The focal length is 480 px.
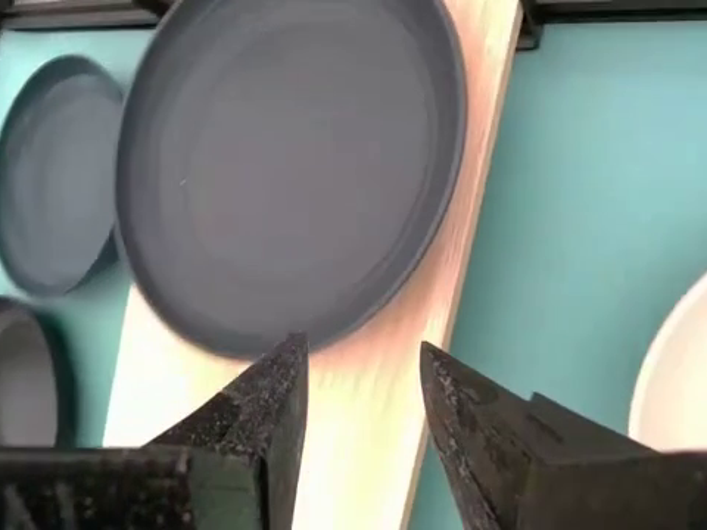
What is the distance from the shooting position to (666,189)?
0.20 meters

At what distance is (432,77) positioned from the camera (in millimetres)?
196

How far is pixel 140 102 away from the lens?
0.27 metres

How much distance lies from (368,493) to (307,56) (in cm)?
21.1

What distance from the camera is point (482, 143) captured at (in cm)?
19.8

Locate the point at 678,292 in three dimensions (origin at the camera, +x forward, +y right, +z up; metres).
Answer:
(0.200, 0.128, -0.011)

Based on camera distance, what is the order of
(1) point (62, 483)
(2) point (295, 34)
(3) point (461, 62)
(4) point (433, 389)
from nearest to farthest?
(1) point (62, 483)
(4) point (433, 389)
(3) point (461, 62)
(2) point (295, 34)

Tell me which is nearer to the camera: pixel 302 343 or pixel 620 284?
pixel 302 343

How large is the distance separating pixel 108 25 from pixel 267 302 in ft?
0.99

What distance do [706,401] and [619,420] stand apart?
0.03 m

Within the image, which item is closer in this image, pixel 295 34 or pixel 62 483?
pixel 62 483

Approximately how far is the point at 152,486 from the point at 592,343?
213 millimetres

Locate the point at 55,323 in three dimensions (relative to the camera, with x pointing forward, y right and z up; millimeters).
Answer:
(382, -254, -50)

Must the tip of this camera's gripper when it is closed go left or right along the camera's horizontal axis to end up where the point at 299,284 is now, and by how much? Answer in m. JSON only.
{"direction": "left", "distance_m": 0.026}

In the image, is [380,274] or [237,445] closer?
[237,445]

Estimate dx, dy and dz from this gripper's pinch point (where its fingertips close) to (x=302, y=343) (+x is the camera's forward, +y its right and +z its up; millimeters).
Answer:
(-11, -11, 3)

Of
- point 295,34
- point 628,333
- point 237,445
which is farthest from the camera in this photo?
point 295,34

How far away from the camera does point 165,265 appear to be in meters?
0.26

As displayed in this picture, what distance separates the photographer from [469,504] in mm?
81

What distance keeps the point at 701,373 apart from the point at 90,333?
38.1cm

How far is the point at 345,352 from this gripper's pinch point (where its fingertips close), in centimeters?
11.4

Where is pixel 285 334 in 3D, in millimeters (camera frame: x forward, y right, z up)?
(208, -31, -31)

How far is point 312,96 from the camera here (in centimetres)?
23.7

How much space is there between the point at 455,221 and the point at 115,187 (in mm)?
190

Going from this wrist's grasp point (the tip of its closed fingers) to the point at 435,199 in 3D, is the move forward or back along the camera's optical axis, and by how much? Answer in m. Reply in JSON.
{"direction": "forward", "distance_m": 0.076}

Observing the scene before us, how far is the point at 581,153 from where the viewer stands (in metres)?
0.22

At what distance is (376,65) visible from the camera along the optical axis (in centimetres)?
21.8
